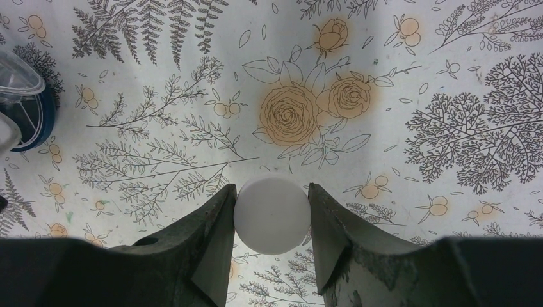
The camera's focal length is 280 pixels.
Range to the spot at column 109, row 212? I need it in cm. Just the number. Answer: 23.6
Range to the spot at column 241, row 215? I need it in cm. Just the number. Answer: 13.4
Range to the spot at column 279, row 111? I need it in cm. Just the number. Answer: 18.9
